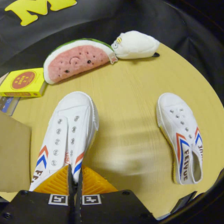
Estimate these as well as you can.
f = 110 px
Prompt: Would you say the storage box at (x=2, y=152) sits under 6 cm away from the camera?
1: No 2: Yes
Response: 1

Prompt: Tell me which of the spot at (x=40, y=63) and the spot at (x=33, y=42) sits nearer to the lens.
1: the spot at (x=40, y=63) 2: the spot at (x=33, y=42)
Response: 2

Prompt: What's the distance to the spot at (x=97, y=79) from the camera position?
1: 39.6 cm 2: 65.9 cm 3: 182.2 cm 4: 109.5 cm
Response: 1

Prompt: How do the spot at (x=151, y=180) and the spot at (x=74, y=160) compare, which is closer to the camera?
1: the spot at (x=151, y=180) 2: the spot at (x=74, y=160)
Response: 2

